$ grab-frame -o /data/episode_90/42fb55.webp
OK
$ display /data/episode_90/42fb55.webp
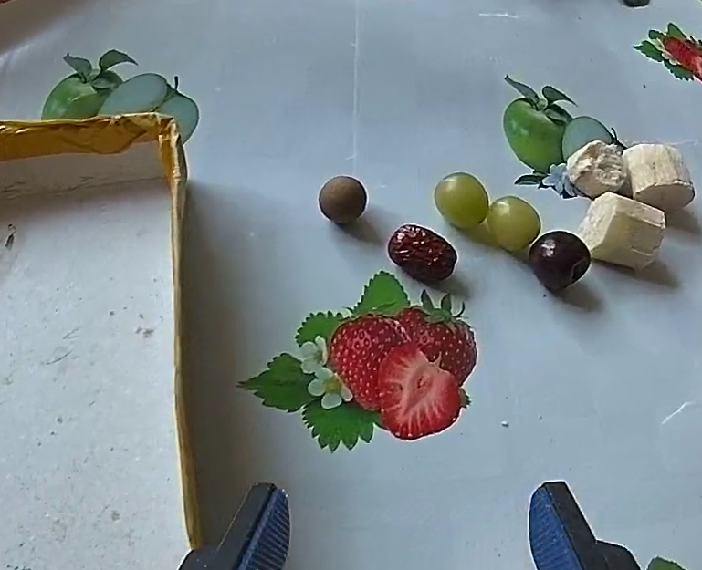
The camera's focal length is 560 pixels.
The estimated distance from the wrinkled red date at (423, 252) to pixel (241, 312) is 79 mm.
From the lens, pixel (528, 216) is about 249 mm away.
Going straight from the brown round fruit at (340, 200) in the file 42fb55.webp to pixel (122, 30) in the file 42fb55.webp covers 179 mm.
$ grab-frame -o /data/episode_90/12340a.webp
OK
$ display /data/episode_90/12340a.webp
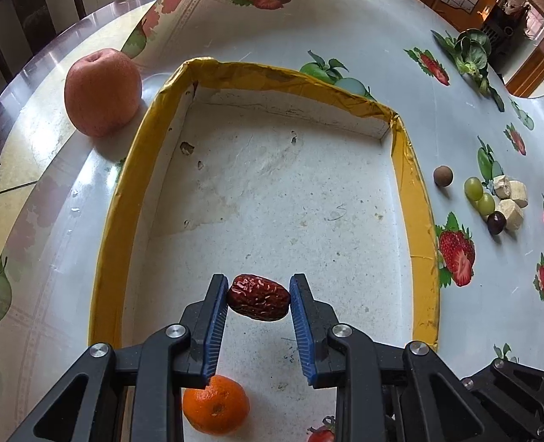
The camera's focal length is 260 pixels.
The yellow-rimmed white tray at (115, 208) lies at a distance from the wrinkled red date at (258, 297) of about 80 mm.
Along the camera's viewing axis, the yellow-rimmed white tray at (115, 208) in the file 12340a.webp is 109 mm out.
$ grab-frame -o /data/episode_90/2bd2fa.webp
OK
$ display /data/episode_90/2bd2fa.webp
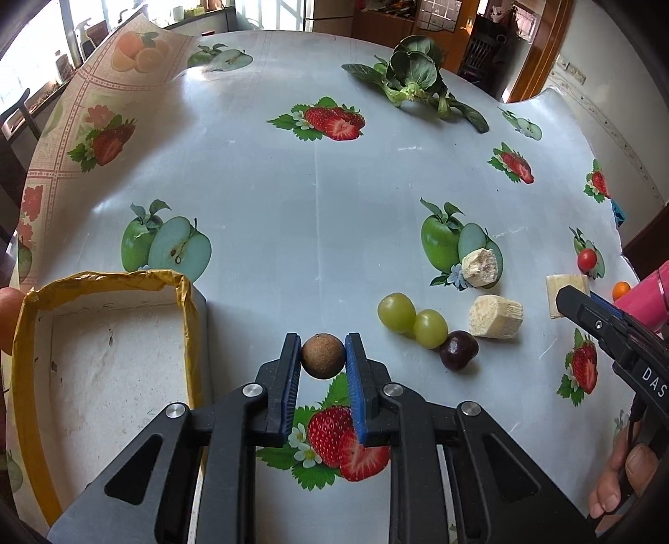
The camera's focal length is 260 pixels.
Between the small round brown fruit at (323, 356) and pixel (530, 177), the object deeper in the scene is pixel (530, 177).
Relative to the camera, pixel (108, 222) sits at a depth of 176 mm.
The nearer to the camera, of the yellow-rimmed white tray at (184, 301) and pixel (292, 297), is the yellow-rimmed white tray at (184, 301).
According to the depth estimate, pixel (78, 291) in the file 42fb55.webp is 223 mm from the camera.
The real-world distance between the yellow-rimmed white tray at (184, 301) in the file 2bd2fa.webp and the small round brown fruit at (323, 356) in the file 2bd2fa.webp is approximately 82 mm.
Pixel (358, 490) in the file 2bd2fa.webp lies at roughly 120 mm from the camera.
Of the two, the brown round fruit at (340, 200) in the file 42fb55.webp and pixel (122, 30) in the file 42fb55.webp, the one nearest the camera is the brown round fruit at (340, 200) in the file 42fb55.webp.
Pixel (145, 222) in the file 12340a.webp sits 145 mm from the camera.
